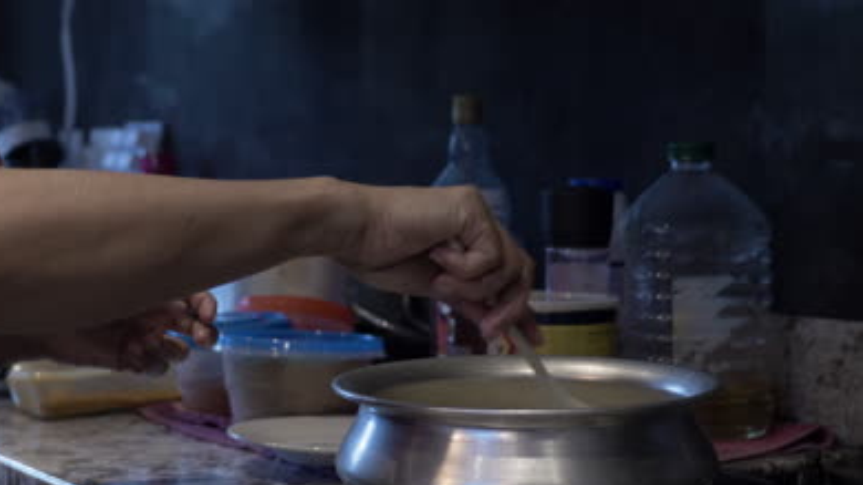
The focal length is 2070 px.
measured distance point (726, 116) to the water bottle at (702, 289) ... 0.2 meters
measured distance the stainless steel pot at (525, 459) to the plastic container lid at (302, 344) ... 0.5 meters
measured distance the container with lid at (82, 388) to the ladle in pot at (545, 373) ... 0.7 meters
